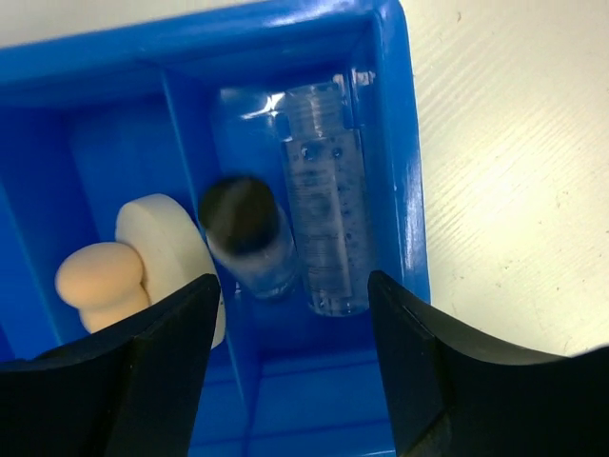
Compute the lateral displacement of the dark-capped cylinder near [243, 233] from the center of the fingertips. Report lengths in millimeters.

left: 21 millimeters

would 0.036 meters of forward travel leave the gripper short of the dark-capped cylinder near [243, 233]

nope

